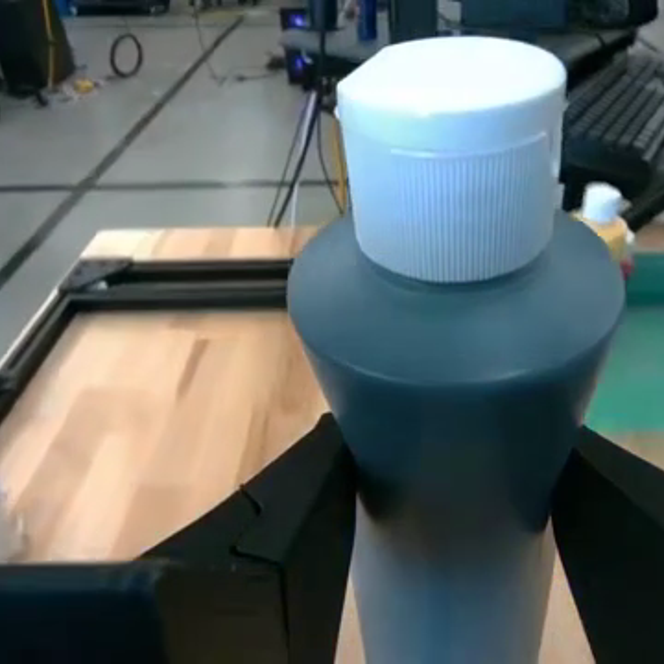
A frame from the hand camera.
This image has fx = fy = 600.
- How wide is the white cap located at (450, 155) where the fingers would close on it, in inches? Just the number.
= 1.0
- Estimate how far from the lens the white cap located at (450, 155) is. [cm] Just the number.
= 6.2
